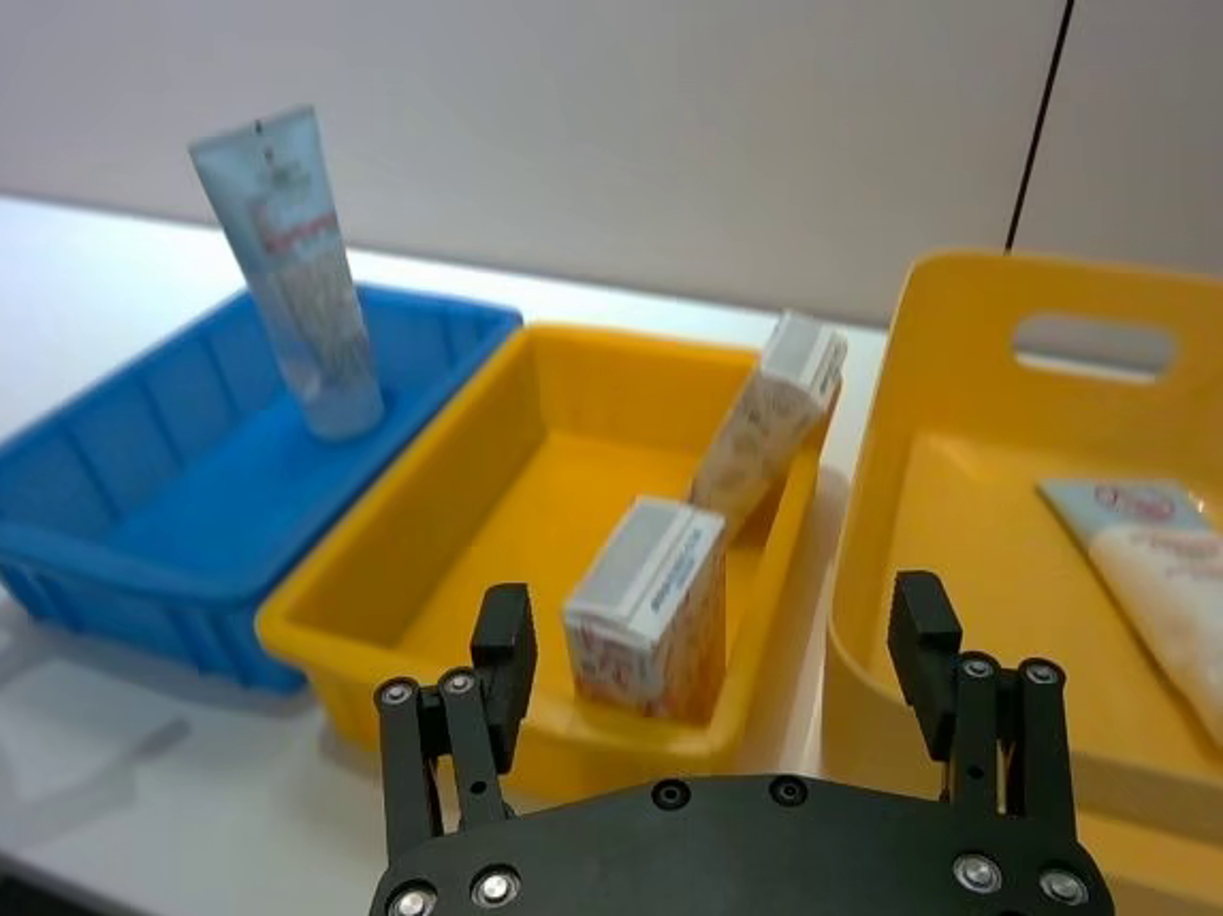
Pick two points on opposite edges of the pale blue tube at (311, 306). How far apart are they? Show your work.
True size ≈ 15.6 cm
Opposite edges: (250, 126), (356, 435)
Apparent size = √((356 - 250)² + (435 - 126)²) = 327 px
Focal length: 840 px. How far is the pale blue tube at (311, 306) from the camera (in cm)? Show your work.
Depth = focal length × true size / apparent size = 840 × 15.6 / 327 = 40.1 cm
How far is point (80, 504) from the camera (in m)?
0.408
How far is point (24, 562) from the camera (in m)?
0.335
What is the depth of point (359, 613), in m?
0.344
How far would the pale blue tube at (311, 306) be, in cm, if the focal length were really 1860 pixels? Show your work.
Depth = focal length × true size / apparent size = 1860 × 15.6 / 327 = 88.7 cm
